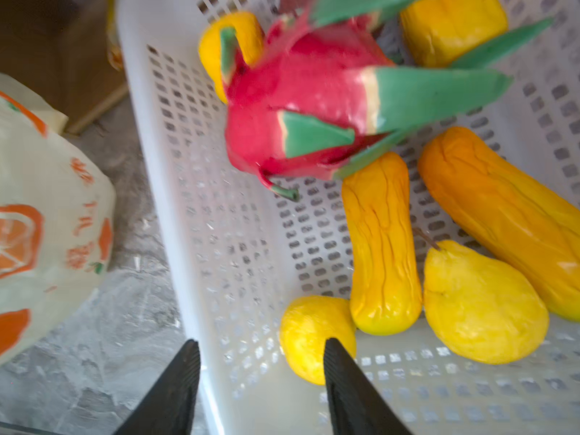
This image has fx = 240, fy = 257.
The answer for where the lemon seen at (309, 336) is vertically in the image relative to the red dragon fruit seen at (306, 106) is down.
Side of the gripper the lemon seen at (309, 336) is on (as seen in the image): right
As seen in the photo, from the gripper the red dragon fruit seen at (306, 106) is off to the right.
